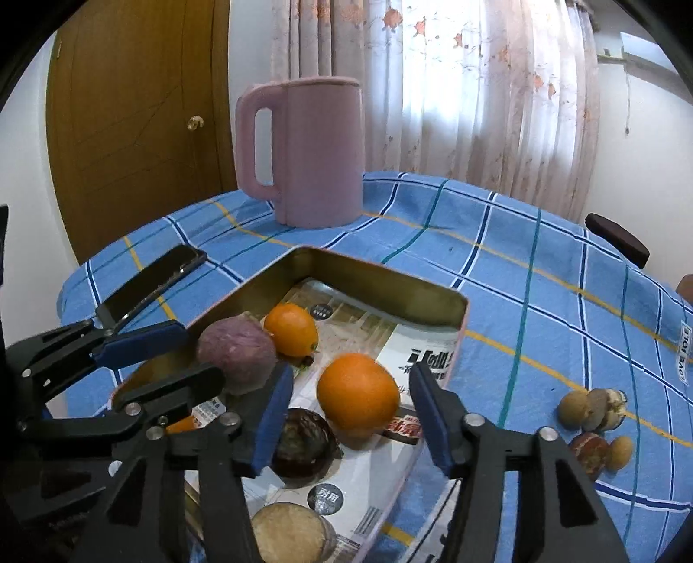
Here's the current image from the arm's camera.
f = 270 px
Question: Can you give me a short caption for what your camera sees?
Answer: A robot gripper reaches over a tray of fruit and other round items on a table covered with a checked cloth.

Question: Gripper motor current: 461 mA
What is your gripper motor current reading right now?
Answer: My gripper motor current reads 461 mA.

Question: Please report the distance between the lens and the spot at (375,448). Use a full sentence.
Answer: The spot at (375,448) lies at roughly 5.2 inches from the camera.

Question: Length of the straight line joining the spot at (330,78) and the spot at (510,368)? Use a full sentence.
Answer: Measured in 3D, the distance from the spot at (330,78) to the spot at (510,368) is 14.4 inches.

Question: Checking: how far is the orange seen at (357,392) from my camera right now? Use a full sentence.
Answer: The camera is separated from the orange seen at (357,392) by 4.6 inches.

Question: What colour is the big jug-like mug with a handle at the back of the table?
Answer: Dusty pink

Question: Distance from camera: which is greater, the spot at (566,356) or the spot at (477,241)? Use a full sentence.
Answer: For the spot at (566,356) versus the spot at (477,241), the deeper object is the spot at (477,241).

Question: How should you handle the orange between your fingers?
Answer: Grip it gently around its sides so that it isn't squashed and doesn't roll away.

